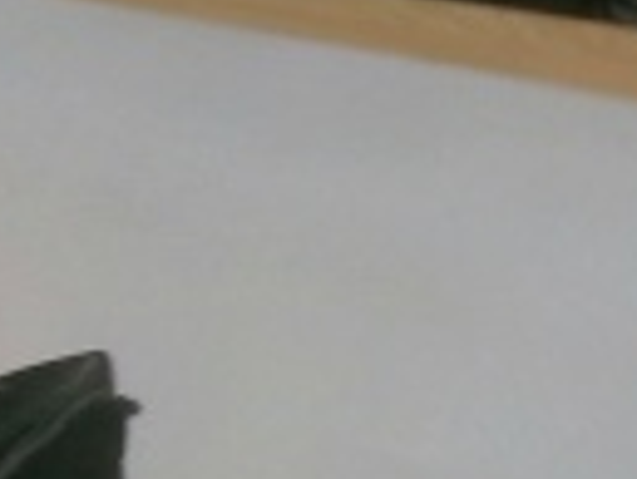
[request] Along the viewing direction, how far away is the spot at pixel (x=550, y=81)?
[reply] The spot at pixel (x=550, y=81) sits about 50.4 centimeters away.
[request] What margin of depth does the spot at pixel (x=101, y=264) have over the spot at pixel (x=585, y=279)?
[reply] My estimate is 6.8 centimeters.
[request] Depth of the spot at pixel (x=145, y=328) from the viewer?
[reply] The camera is 37.9 centimeters from the spot at pixel (x=145, y=328).
[request] Which one's further back, the spot at pixel (x=590, y=130) or the spot at pixel (x=37, y=22)?
[reply] Farther: the spot at pixel (x=37, y=22)
